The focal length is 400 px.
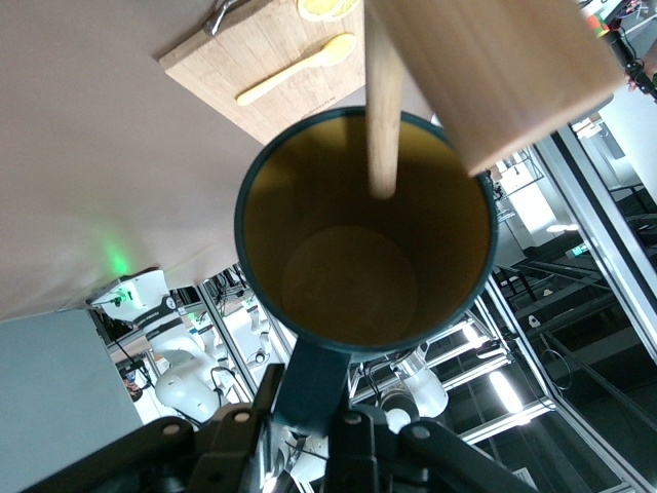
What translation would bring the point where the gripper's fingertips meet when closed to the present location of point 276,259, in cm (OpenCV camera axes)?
(-1.2, -5.9, 0.0)

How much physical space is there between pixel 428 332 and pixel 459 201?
0.150ft

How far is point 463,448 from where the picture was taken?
10.3 centimetres

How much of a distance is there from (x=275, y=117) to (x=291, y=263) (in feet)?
1.73

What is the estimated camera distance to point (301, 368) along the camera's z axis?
125 millimetres

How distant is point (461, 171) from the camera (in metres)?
0.12

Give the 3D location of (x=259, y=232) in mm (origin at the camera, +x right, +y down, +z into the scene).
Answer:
(-25, -6, 138)

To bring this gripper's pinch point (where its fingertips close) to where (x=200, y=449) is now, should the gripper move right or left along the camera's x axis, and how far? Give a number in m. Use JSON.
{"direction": "left", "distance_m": 0.027}

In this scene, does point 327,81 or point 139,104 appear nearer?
point 139,104

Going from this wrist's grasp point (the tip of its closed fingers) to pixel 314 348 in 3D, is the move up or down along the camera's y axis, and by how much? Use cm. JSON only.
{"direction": "up", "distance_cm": 3.1}

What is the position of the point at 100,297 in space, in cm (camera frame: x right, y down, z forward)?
(-66.8, 13.4, 113.9)

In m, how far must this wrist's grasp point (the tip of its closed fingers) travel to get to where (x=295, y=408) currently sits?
0.04

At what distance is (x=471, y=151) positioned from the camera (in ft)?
0.20

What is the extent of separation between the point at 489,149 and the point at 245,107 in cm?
56.9

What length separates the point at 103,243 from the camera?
81.7 centimetres

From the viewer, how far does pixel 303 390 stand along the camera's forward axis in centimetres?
12.3

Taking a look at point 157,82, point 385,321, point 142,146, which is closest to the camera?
point 385,321

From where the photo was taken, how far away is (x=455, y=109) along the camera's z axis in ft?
0.20

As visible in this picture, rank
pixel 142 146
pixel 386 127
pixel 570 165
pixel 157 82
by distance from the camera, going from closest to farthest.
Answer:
pixel 386 127, pixel 157 82, pixel 570 165, pixel 142 146

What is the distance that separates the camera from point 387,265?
0.18 meters

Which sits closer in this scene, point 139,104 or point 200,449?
point 200,449

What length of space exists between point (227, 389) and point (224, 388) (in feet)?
0.06

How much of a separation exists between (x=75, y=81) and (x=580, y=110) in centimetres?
46.8

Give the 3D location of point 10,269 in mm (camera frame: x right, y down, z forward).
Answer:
(-571, 33, 701)

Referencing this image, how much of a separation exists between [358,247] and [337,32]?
0.43 meters

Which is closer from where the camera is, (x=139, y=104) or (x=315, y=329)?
(x=315, y=329)

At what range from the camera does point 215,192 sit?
34.53 inches
